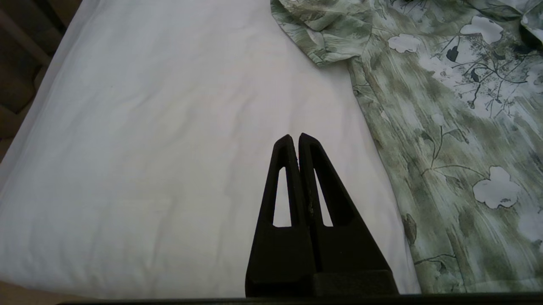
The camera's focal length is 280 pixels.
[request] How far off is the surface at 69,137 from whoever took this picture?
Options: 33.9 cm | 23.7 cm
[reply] 33.9 cm
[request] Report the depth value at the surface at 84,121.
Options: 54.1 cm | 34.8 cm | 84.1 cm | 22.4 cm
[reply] 34.8 cm
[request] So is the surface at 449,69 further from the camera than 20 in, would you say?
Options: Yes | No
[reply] No
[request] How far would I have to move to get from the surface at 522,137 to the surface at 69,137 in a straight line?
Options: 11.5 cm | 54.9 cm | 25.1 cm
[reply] 54.9 cm
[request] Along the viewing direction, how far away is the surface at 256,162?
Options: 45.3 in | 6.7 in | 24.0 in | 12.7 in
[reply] 12.7 in
